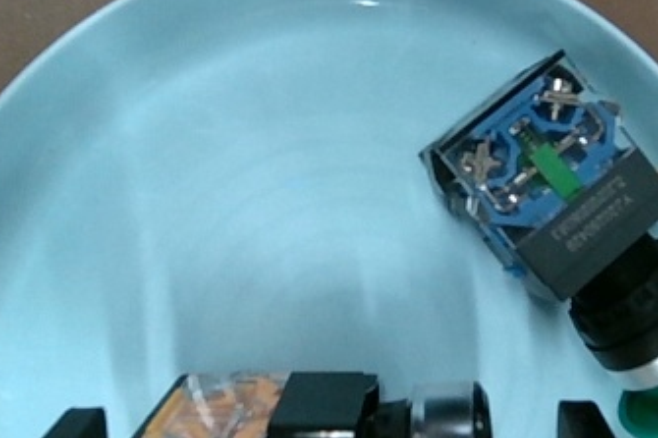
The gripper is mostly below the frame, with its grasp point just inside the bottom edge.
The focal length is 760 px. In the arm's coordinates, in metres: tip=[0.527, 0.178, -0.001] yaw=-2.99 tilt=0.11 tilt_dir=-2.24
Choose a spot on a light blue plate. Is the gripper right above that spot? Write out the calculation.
Light blue plate: pixel (193, 193)
Spot straight below the gripper: (337, 421)
Error right in the picture ≈ -0.031 m
Error up in the picture ≈ 0.049 m
Picture right, in the arm's axes = (cos(yaw), sin(yaw)) = (cos(-2.99), sin(-2.99)) = (-0.989, -0.151)
Picture up, in the arm's axes = (-sin(yaw), cos(yaw)) = (0.151, -0.989)
Move = error right · picture right + error up · picture up = -0.031 · (-0.989, -0.151) + 0.049 · (0.151, -0.989) = (0.038, -0.044) m
New position = tip + move = (0.527, 0.178) + (0.038, -0.044) = (0.565, 0.134) m
Distance to move = √(0.038² + (-0.044)²) = 0.058 m
Lined up (within 0.02 m)? 0.058 ≥ 0.02, so no
